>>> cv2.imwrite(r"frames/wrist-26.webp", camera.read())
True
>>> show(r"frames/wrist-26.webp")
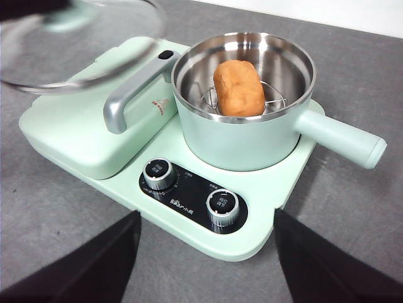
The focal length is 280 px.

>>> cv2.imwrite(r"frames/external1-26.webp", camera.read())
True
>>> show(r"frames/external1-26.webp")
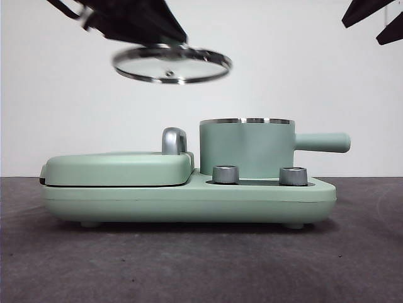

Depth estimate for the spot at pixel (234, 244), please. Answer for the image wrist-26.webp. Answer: 11.0 inches
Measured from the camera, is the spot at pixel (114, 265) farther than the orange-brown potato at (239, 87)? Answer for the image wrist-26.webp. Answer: No
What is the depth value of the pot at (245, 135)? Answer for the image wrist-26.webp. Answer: 11.2 inches
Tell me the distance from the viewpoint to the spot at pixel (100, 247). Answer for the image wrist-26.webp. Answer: 3.5 inches
